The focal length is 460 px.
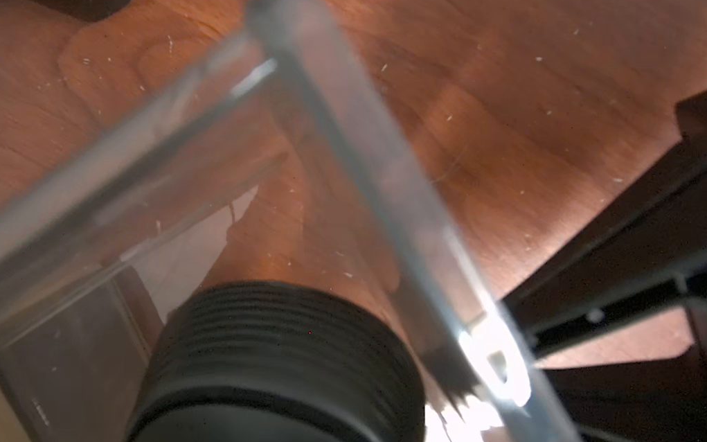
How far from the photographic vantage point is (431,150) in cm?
18.7

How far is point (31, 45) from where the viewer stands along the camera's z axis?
173 millimetres

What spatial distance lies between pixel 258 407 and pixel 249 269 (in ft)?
0.383

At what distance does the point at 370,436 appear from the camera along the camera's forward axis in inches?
3.07

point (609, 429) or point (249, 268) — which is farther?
point (249, 268)

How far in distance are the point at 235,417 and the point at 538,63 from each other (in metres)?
0.161

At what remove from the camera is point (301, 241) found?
189 millimetres

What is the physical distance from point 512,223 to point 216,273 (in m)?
0.120

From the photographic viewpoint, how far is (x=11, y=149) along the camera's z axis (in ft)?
0.581

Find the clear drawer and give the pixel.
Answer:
(388, 192)

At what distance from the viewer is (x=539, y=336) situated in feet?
0.386

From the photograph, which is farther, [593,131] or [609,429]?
[593,131]

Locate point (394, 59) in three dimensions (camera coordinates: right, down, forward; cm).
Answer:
(1.3, -5.4, 18.1)

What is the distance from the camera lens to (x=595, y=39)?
0.604 ft

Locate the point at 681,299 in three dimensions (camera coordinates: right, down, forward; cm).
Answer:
(6.2, 1.5, 9.8)

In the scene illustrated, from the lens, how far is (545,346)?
11.7 centimetres
